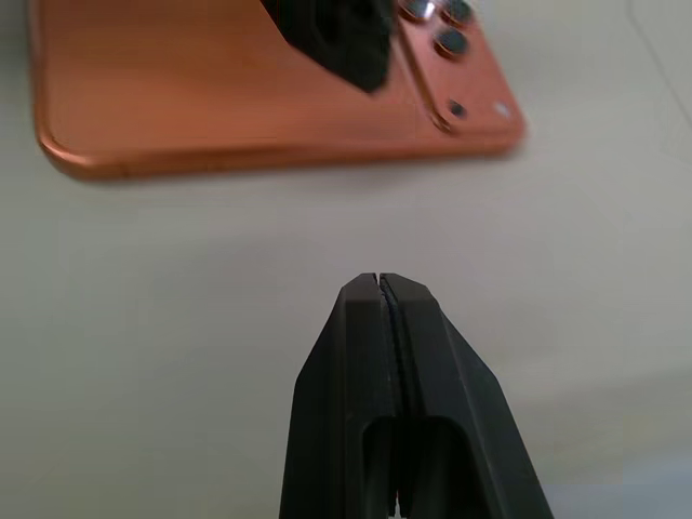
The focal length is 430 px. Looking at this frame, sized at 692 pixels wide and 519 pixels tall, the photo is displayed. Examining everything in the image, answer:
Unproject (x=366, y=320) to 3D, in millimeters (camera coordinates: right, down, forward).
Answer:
(4, 10, 73)

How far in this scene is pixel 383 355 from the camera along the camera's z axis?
0.217ft

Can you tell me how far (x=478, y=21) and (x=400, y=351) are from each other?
0.220m

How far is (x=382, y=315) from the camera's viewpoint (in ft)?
0.245

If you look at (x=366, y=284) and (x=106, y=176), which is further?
(x=106, y=176)

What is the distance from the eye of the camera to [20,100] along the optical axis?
0.488 ft

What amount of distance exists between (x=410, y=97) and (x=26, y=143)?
15.0 cm

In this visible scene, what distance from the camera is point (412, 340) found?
6.7cm

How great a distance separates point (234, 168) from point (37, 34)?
83 mm

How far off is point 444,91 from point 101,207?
0.149 meters

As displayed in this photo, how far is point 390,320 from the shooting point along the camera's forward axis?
7.5 cm

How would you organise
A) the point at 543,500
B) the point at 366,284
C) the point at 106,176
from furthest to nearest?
the point at 106,176, the point at 366,284, the point at 543,500

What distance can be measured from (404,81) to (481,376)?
0.162 metres

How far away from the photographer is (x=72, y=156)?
13.8cm

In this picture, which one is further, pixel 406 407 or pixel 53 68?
pixel 53 68

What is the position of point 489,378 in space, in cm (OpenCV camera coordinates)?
(2.3, 1.9, 6.6)

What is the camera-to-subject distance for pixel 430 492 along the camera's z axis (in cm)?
6.1

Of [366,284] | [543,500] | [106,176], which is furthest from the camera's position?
[106,176]

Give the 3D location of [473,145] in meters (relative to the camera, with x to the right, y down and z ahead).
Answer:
(0.060, -0.052, 0.192)

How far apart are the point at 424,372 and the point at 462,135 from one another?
15.3 cm

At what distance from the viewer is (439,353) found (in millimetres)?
66

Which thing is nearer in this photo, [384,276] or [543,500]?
[543,500]

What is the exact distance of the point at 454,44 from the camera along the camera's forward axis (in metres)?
0.203
